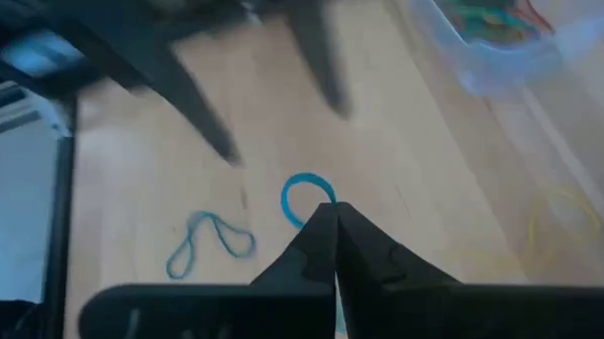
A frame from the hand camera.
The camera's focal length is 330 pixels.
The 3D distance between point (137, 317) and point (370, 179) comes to 32.9cm.
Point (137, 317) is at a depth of 3.4cm.
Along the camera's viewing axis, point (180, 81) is 11.9cm out.
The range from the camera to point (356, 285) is 7.3cm.
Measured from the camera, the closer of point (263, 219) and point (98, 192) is point (263, 219).
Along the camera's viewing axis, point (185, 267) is 35.3cm out.
